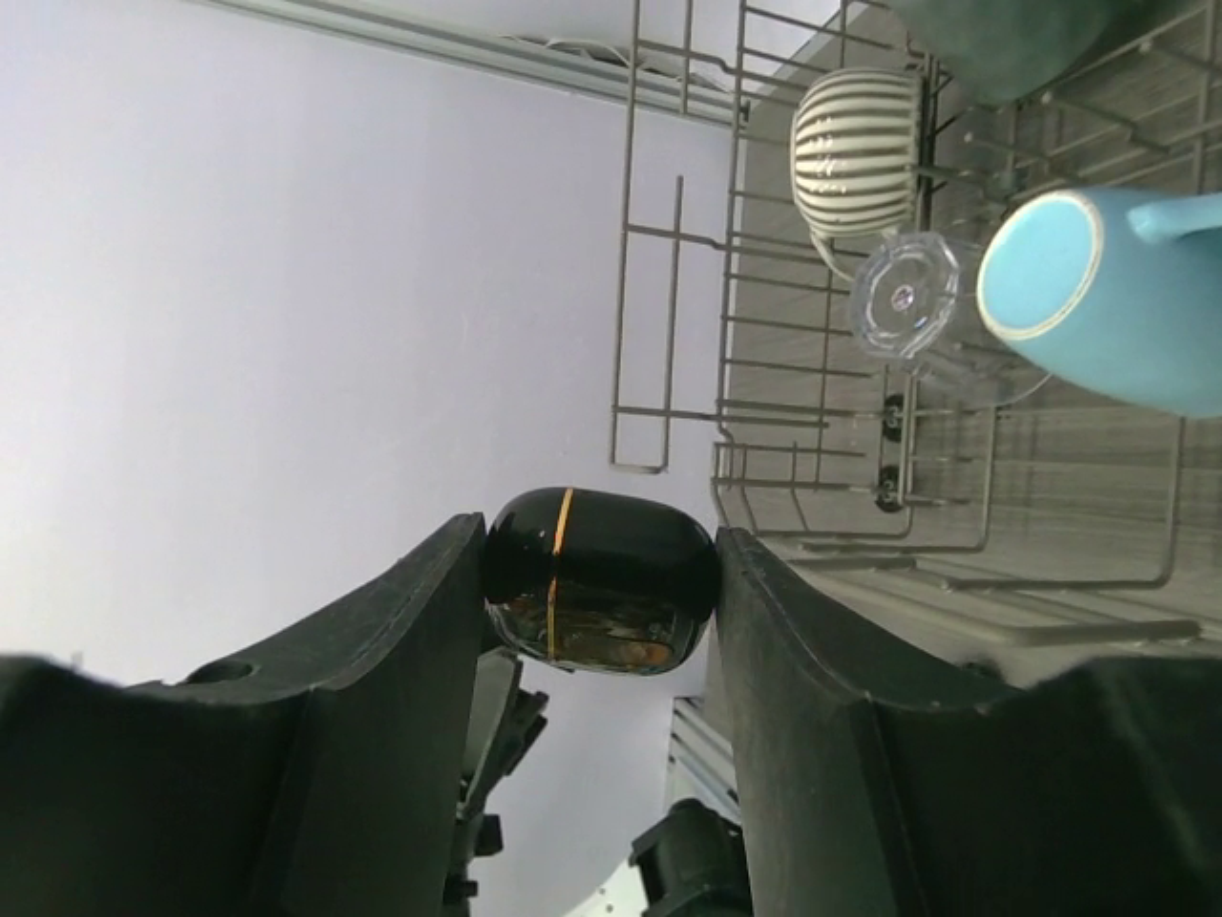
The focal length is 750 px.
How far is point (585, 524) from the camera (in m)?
0.13
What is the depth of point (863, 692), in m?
0.07
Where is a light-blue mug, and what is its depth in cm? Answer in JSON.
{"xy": [1100, 277], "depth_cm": 25.9}
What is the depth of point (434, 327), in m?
0.81
